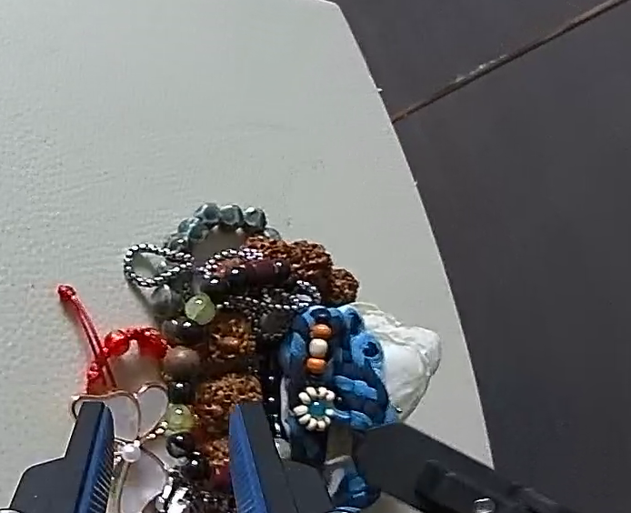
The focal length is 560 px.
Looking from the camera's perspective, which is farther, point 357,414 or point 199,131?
point 199,131

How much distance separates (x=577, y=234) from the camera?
58.2cm

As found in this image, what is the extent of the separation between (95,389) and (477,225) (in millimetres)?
578

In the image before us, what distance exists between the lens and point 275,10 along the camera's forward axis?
27.1cm

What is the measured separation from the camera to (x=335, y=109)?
27.8cm

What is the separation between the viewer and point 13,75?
156mm

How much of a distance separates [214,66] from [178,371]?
0.133m

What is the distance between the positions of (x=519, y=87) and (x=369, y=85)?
368mm

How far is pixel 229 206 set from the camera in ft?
0.671

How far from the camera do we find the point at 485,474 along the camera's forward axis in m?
0.151

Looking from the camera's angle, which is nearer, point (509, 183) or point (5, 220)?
point (5, 220)

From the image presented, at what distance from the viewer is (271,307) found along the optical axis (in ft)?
0.585

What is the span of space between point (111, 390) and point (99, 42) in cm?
12.6

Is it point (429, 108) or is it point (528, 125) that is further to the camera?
point (429, 108)

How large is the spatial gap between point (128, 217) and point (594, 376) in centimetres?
58.6

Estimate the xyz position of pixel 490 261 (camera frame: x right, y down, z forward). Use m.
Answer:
(0.214, 0.005, 0.656)

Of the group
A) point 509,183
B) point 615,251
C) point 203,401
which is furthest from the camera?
point 509,183

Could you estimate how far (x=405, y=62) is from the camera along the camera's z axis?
68.4 centimetres

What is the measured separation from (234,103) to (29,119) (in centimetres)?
9.2

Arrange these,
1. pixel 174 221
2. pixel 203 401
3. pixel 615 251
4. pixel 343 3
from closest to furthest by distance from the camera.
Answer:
pixel 203 401 < pixel 174 221 < pixel 615 251 < pixel 343 3

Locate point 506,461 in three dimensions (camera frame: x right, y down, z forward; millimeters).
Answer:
(259, 253, 661)

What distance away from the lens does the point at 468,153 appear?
2.141ft

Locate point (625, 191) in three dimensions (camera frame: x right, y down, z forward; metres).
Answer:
(0.343, -0.070, 0.540)
